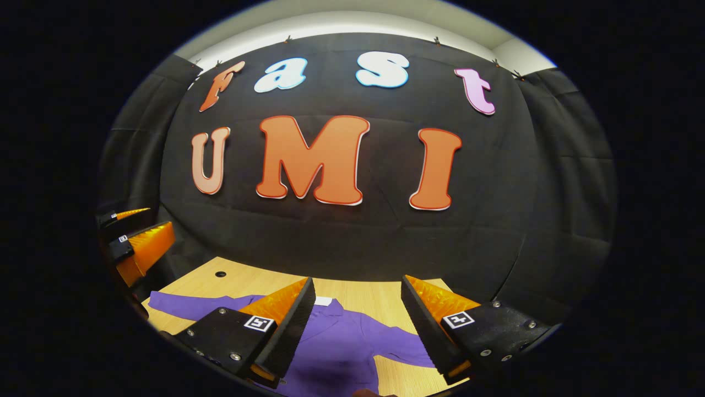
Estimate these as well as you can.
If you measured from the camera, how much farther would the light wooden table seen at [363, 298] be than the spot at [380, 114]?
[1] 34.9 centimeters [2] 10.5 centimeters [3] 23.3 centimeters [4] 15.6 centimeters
[2] 10.5 centimeters
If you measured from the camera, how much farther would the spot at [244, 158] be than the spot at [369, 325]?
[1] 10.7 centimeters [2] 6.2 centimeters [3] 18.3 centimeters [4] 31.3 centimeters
[1] 10.7 centimeters
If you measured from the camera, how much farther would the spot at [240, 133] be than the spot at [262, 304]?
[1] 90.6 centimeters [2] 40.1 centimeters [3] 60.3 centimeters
[2] 40.1 centimeters
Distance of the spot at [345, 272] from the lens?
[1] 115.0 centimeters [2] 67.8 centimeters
[2] 67.8 centimeters
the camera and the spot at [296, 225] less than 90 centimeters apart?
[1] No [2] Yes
[2] Yes
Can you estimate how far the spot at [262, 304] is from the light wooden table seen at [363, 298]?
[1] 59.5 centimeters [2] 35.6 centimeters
[1] 59.5 centimeters
